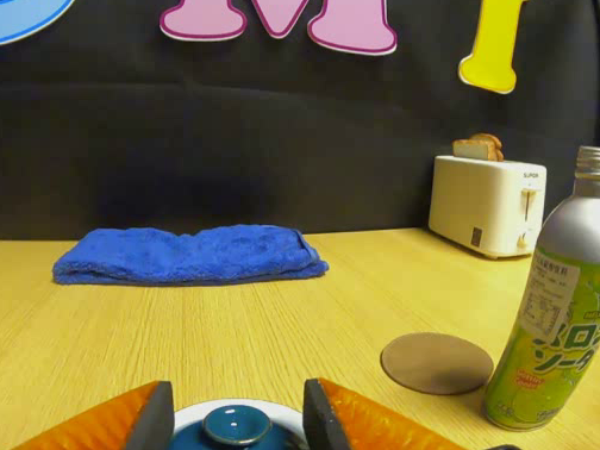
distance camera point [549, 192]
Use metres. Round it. 0.85 metres.
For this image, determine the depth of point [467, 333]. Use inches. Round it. 13 inches.
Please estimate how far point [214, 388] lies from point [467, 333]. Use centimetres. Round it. 23 centimetres.
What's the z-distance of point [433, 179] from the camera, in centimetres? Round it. 73 centimetres.
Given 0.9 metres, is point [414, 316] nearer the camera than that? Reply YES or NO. YES.
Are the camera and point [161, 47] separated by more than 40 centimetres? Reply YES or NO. YES.
